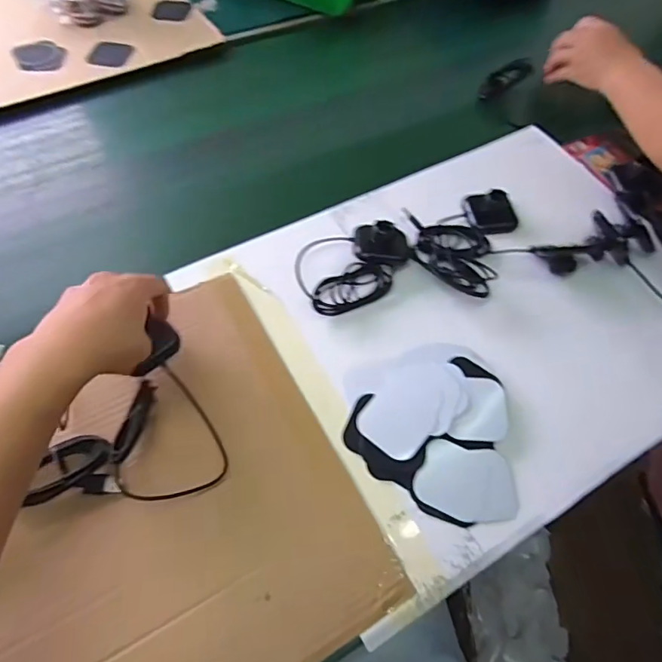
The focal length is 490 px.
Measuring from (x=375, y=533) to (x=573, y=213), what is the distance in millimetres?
424

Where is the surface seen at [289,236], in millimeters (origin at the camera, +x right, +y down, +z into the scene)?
(-45, -104, 541)

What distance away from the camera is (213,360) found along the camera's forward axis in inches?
18.16

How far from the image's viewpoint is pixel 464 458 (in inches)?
16.58

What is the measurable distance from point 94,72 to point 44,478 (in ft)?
1.83

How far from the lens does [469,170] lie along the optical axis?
0.61m

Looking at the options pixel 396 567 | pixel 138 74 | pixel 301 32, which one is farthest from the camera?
pixel 301 32

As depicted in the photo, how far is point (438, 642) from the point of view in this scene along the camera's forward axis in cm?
49.2

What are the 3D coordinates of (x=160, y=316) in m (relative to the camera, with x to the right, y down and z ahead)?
(-0.152, -0.013, 0.439)

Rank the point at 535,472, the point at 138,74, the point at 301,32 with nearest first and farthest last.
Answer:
1. the point at 535,472
2. the point at 138,74
3. the point at 301,32

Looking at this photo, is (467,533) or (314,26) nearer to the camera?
(467,533)

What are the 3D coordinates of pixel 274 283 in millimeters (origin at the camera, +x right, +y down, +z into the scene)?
(-58, -49, 506)

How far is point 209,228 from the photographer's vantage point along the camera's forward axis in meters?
0.62

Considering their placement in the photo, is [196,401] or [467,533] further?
[196,401]

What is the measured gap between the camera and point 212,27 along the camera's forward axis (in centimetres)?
73.3

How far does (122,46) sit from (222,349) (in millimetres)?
526

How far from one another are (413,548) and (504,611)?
26.30 inches

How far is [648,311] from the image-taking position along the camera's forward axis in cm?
51.2

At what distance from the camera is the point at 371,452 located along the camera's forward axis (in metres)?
0.42

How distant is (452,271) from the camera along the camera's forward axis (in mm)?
505

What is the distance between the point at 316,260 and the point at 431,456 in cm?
22.2

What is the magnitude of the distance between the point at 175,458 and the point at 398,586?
0.20m

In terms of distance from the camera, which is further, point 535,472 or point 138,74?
point 138,74
